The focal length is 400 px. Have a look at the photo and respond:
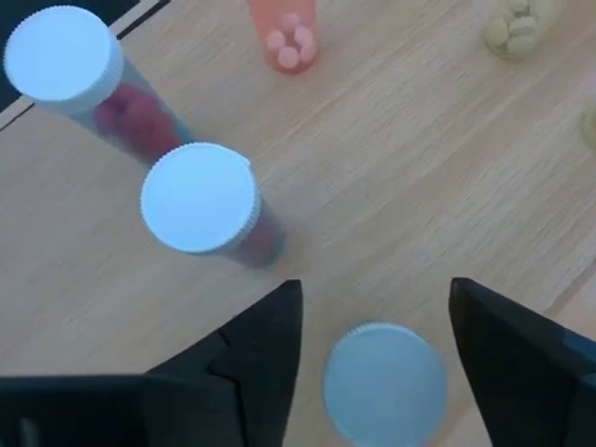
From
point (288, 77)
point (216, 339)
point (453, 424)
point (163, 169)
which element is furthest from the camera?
point (288, 77)

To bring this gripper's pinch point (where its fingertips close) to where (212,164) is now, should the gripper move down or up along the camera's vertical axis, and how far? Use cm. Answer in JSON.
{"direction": "up", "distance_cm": 3.3}

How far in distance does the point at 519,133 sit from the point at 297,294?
0.111 meters

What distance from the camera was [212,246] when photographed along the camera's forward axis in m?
0.087

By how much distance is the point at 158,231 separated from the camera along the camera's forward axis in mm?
89

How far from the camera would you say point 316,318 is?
14.1cm

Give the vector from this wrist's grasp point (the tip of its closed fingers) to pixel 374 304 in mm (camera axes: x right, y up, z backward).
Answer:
(6, -8, -32)

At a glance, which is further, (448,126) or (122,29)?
(122,29)

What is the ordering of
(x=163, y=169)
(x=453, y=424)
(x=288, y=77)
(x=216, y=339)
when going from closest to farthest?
(x=216, y=339)
(x=163, y=169)
(x=453, y=424)
(x=288, y=77)

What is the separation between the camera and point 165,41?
0.552ft

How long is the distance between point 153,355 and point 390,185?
0.104 metres

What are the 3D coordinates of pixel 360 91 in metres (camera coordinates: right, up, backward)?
(0.025, 0.052, -0.156)

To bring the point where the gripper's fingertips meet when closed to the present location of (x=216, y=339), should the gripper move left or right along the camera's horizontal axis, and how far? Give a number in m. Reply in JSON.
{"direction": "left", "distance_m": 0.036}

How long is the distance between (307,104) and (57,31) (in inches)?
3.22

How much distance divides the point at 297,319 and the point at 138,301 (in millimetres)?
79

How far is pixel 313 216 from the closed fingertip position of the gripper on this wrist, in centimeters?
4.9

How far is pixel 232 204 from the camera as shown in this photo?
8.8 cm

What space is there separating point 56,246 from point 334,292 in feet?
0.339

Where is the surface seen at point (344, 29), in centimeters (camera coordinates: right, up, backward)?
(1.9, 7.8, -16.1)

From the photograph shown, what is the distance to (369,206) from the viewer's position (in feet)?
0.481

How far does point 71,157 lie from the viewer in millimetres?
162

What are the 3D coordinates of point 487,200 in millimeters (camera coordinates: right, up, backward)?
(70, 9, -142)

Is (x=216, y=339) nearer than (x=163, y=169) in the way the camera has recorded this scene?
Yes

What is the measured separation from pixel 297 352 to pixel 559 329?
5.6 centimetres

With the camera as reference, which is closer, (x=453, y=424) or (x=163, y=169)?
(x=163, y=169)

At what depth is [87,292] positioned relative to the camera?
0.496 ft

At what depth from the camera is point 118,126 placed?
119mm
